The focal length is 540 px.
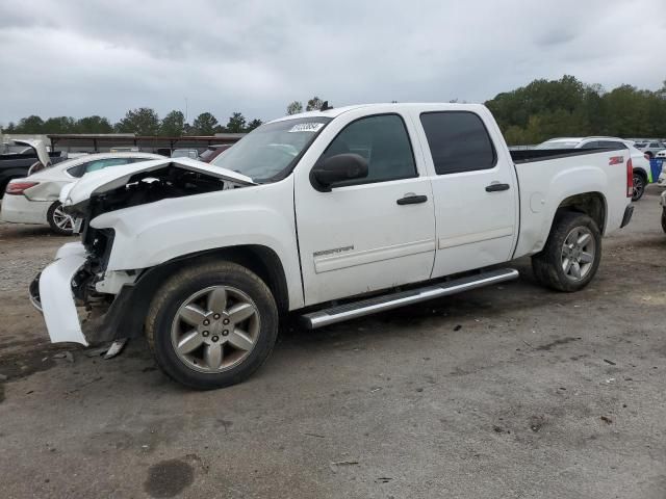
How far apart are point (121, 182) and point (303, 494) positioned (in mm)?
2147

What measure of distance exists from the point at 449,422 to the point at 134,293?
6.74 ft

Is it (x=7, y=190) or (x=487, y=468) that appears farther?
(x=7, y=190)

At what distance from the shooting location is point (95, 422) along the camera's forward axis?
3242 mm

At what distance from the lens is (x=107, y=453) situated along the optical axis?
9.53 feet

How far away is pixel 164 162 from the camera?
3.32m

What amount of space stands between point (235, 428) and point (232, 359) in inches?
23.4

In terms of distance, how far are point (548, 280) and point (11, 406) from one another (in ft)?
15.8

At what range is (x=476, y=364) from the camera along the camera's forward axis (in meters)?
3.95

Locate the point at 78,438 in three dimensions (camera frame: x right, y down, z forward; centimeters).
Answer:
(-144, 107, 307)

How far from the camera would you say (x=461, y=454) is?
2.84m

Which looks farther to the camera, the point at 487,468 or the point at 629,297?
the point at 629,297

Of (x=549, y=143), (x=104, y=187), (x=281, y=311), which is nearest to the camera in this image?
(x=104, y=187)

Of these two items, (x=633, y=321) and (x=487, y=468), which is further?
(x=633, y=321)

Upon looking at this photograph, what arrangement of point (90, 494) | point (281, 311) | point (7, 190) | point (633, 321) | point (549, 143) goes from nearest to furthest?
point (90, 494), point (281, 311), point (633, 321), point (7, 190), point (549, 143)

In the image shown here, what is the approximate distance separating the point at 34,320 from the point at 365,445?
3.73 metres

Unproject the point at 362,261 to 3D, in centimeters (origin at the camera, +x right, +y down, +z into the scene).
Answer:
(22, 9, 407)

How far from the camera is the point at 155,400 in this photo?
138 inches

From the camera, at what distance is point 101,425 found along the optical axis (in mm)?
3201

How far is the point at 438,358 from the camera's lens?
408 centimetres

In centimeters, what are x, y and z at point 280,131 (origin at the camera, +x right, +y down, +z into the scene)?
(-44, -100, 457)

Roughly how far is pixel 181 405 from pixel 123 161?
8.08 meters

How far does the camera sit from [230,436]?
306 centimetres
